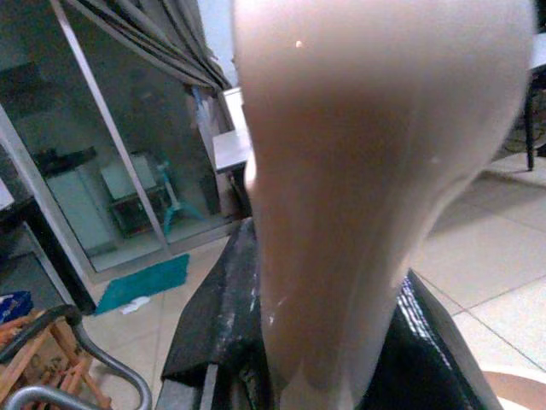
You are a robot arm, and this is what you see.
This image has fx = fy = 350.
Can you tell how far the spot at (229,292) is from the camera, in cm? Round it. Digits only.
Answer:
6
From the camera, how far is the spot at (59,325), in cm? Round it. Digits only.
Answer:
102
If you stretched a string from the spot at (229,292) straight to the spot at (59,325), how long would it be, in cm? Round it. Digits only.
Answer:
119
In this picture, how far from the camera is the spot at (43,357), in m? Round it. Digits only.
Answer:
0.93
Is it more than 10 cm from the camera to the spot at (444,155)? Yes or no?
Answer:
no
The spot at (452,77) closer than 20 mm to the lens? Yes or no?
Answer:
no
